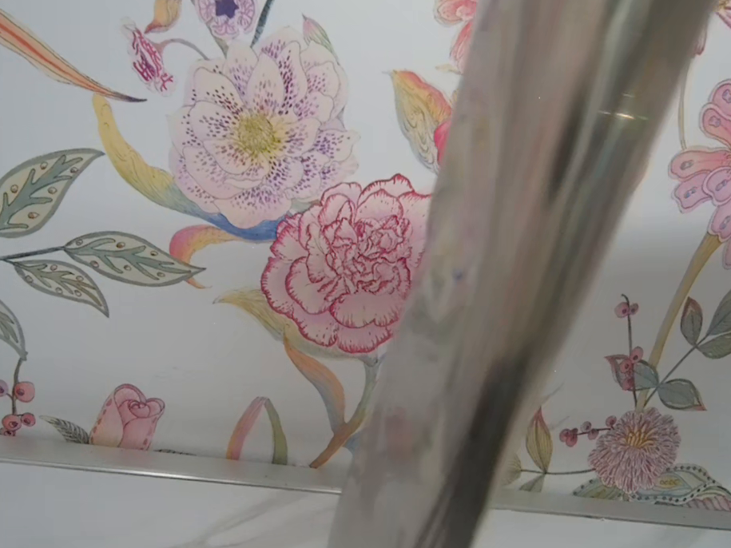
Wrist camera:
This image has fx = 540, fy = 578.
Input: Quick one: depth of point (433,79)? (Unit: inches)
Output: About 14.2 in.
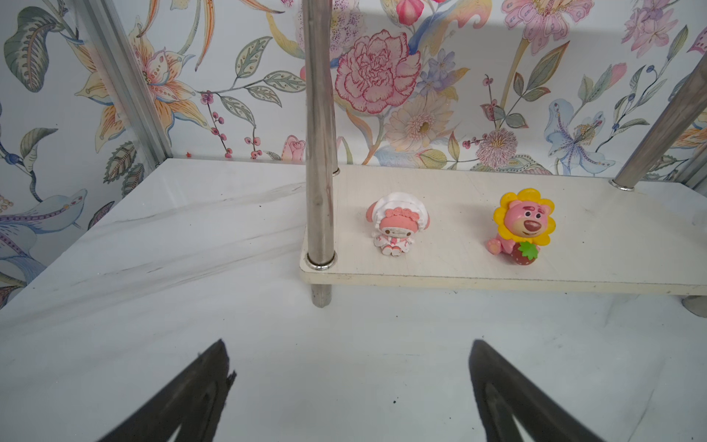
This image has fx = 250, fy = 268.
Input: Quick one: depth of point (216,183)? (Unit: inches)
Output: About 17.4 in.
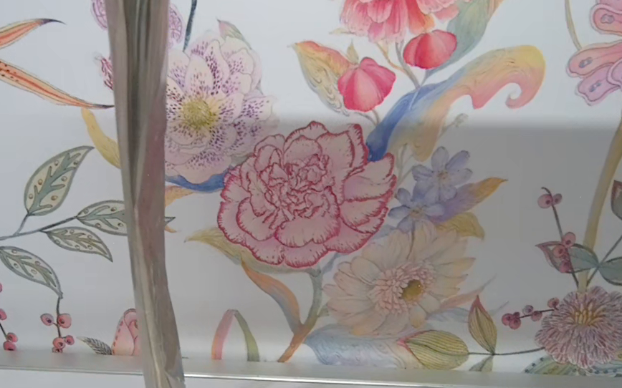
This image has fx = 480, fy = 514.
Input: Quick one: depth of point (595,265)? (Unit: inches)
Output: About 20.1 in.
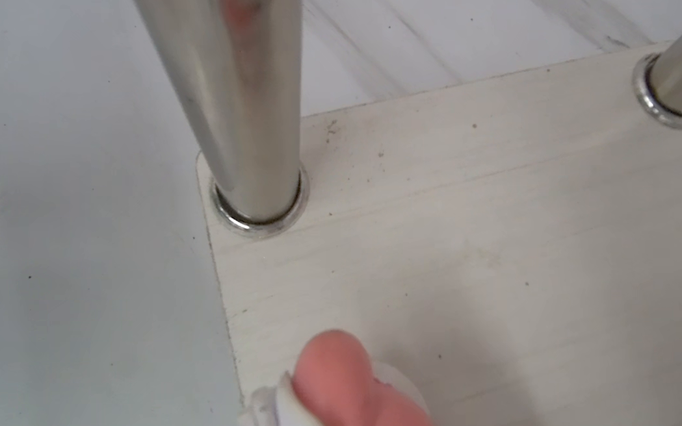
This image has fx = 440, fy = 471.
Input: Quick one: depth of point (121,405)? (Unit: inches)
Output: About 6.9 in.
